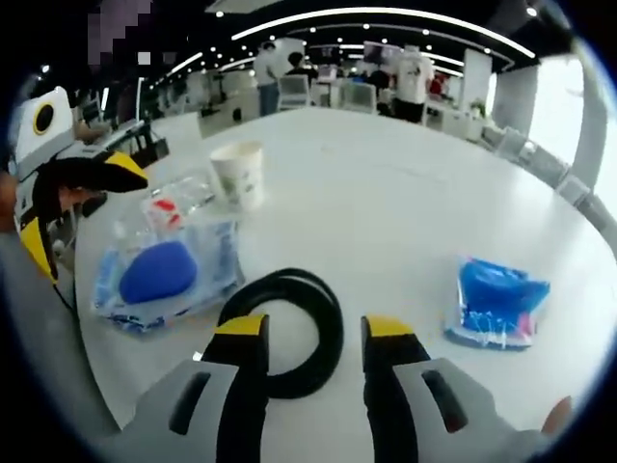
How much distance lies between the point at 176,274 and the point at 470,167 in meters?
0.654

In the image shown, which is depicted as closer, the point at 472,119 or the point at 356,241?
the point at 356,241

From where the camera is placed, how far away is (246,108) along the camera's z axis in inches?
159.43

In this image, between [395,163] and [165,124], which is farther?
[165,124]

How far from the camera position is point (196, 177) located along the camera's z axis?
25.7cm

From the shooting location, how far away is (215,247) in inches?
7.34

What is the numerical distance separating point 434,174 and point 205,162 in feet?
1.670

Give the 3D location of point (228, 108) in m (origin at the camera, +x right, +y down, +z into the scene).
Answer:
(-2.077, -2.959, 4.168)

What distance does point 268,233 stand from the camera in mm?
232

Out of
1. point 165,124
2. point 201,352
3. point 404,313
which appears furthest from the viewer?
point 165,124

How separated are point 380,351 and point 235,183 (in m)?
0.233

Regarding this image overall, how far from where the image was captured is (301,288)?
169 mm

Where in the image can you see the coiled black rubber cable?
(290, 326)

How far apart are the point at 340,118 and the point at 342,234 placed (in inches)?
27.36

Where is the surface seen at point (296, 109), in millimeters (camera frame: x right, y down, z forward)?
(-85, -621, 950)

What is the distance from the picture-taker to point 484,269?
5.31 inches

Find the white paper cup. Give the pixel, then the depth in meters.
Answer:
(237,175), 0.231 meters

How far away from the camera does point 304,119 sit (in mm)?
723

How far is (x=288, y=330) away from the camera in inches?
5.79
